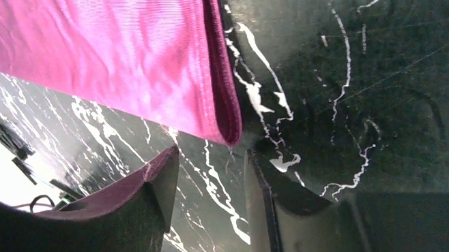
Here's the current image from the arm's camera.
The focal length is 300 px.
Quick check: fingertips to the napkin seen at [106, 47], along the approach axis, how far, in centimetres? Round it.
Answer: 5 cm
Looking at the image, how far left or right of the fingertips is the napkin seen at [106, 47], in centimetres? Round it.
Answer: left 6 cm
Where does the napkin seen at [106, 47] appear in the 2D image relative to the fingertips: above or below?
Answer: above
